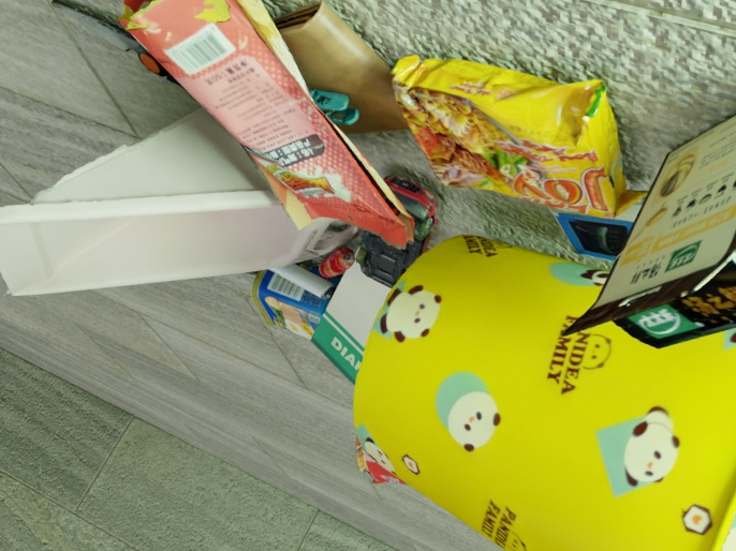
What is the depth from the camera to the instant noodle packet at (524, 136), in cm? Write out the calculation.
Edges: (402, 113), (620, 147)
Physical size parallel to the image plane ≈ 12.4 cm
Apparent size = √((620 − 402)² + (147 − 113)²) = 221 px
Focal length ≈ 980 px
Depth = focal length × physical size ÷ apparent size = 980 × 12.4 ÷ 221 = 55.0 cm
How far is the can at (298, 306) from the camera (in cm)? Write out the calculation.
Edges: (253, 281), (325, 309)
Physical size parallel to the image plane ≈ 7.9 cm
Apparent size = √((325 − 253)² + (309 − 281)²) = 77 px
Depth = focal length × physical size ÷ apparent size = 980 × 7.9 ÷ 77 = 100.5 cm
